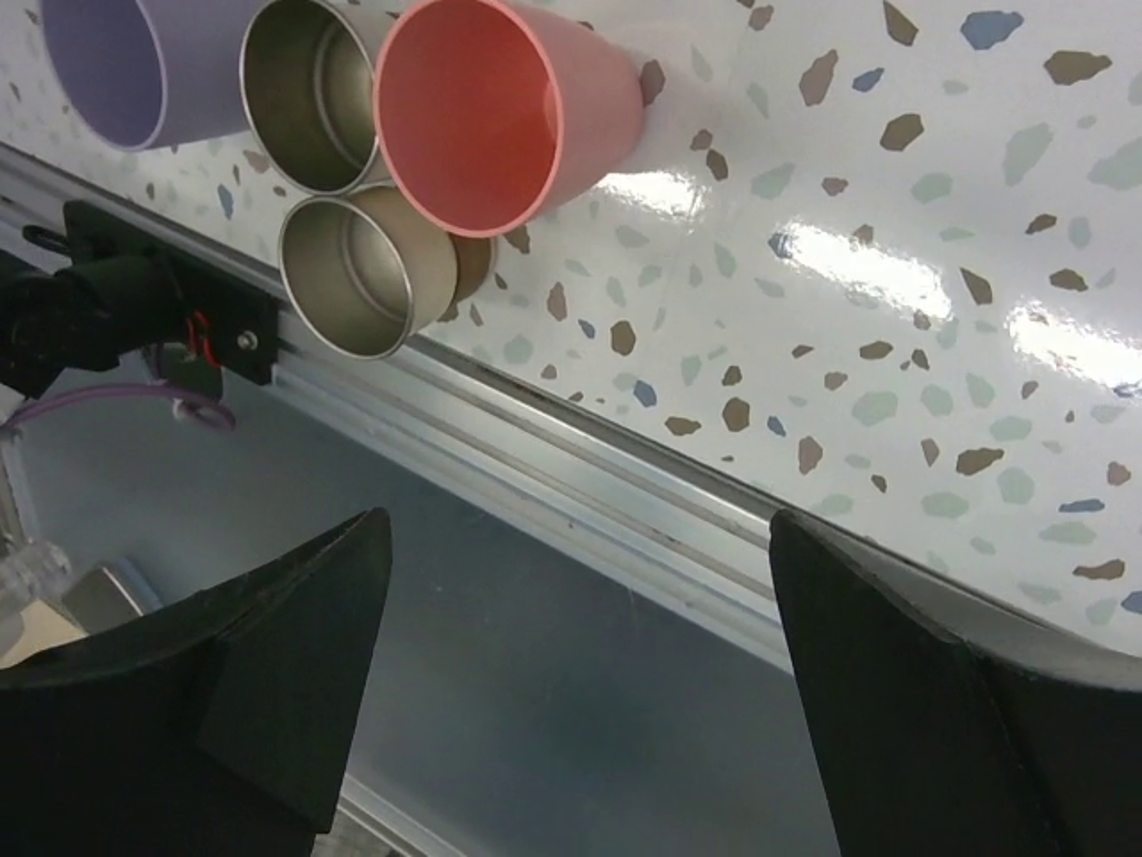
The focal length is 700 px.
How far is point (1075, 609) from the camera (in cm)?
32.5
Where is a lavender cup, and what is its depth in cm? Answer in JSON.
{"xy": [129, 93], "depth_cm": 33.4}
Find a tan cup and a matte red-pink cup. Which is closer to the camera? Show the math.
Tan cup: pixel (370, 272), depth ~ 37.8 cm
Matte red-pink cup: pixel (509, 108), depth ~ 29.3 cm
Depths: 29.3 < 37.8
Closer: matte red-pink cup
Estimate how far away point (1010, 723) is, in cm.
6.5
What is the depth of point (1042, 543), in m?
0.32
